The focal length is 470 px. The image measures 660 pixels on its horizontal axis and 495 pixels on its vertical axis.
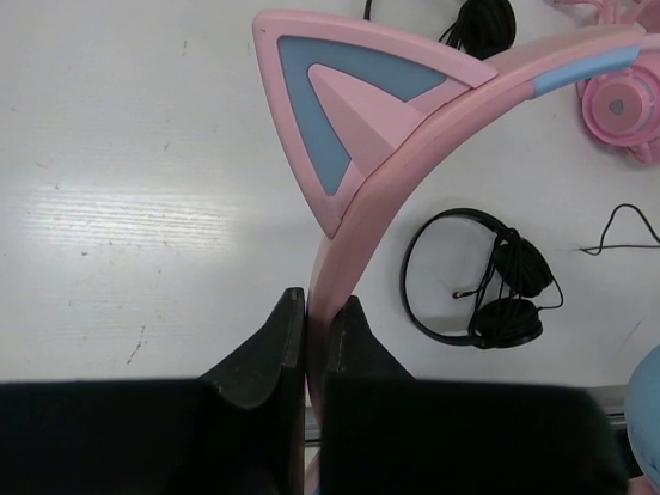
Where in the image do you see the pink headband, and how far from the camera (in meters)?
(439, 112), 0.105 meters

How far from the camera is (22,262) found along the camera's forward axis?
44.6cm

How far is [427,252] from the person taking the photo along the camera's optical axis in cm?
53.1

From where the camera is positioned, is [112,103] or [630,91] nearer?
[112,103]

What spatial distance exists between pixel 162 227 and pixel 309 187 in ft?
1.286

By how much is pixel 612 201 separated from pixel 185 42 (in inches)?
21.35

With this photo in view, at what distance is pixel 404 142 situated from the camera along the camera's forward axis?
0.353ft

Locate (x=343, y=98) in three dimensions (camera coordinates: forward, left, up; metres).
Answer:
(0.107, -0.003, 0.034)

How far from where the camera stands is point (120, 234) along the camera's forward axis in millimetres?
465

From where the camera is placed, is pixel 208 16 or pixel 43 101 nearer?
pixel 43 101

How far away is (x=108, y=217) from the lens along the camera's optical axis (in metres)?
0.462

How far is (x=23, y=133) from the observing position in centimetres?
44.7

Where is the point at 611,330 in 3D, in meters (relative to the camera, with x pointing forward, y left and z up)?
(0.587, -0.361, -0.106)

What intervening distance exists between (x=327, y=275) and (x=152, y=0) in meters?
0.468

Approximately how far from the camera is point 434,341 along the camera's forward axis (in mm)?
535

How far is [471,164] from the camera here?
547mm

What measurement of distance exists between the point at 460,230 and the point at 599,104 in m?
0.218

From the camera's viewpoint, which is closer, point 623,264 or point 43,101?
point 43,101
